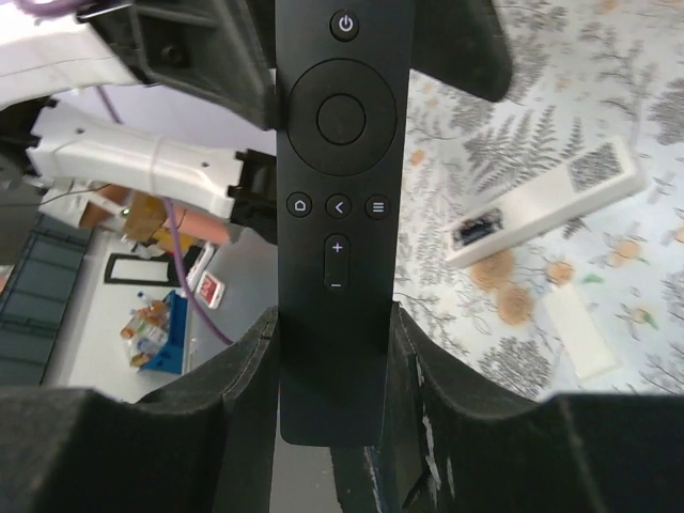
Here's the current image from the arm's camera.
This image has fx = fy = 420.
Tell me the distance from the camera to the black remote control near column 340, row 214.
It's about 12.6 centimeters away.
Tell me the distance from the camera to the spot at column 609, row 294.
It's about 25.9 centimeters away.
Tell me the distance from the camera to the spot at column 138, row 410.
It's about 4.4 centimeters away.
Tell me the distance from the camera to the spot at column 454, row 172.
It's about 40.5 centimeters away.
Tell me the distance from the camera to the spot at column 140, row 390.
It's about 241.4 centimeters away.
Tell me the distance from the camera to the spot at column 527, row 56.
It's about 37.7 centimeters away.
How far do you reckon the spot at column 609, row 294 is from the spot at column 138, row 410?
Roughly 28.6 centimeters.
